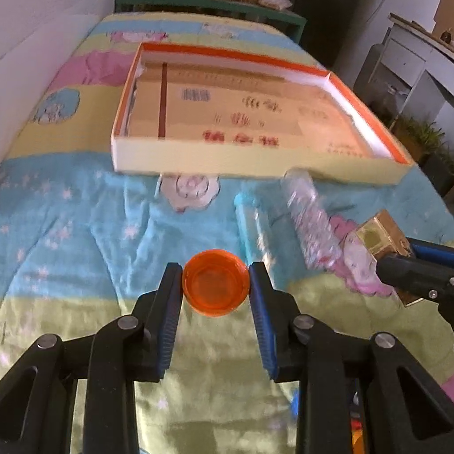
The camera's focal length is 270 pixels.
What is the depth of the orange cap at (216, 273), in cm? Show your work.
Real size ≈ 3.0 cm
Endpoints: (216, 249), (216, 316)
Size in the image = 316 - 249 = 67 px
Distance from the camera = focal length * real size / size in the image = 270 * 3.0 / 67 = 12.1 cm
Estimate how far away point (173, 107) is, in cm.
26.3
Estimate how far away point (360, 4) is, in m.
1.667
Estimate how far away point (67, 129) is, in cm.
22.4
